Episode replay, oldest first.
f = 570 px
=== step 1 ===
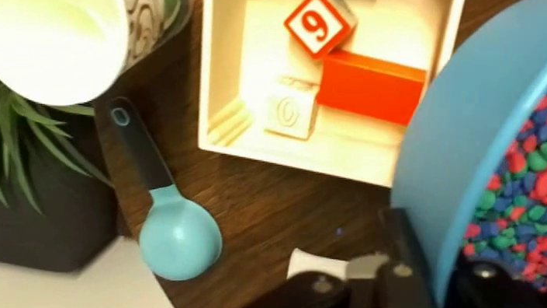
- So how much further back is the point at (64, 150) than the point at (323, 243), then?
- I'd say 61.3 cm.
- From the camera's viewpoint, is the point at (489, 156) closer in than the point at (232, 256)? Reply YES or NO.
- YES
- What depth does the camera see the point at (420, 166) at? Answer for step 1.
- Looks like 15.9 cm.
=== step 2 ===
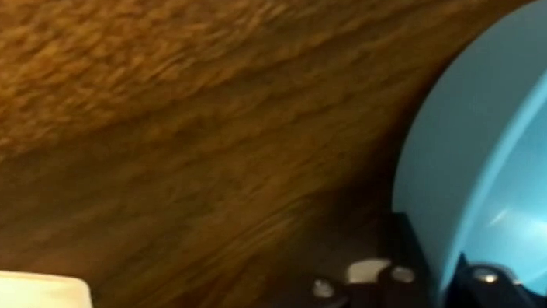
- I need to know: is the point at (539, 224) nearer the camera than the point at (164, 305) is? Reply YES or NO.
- NO
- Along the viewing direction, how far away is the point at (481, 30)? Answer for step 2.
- Estimated at 18.5 cm.
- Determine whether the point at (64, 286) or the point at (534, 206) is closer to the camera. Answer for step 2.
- The point at (64, 286) is closest.
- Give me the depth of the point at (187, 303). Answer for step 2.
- Roughly 18.5 cm from the viewpoint.
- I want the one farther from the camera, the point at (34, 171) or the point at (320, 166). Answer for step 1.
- The more distant is the point at (34, 171).
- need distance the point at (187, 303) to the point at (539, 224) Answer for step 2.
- It comes to 14.2 cm.
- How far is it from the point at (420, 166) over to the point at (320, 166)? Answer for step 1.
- About 17.6 cm.
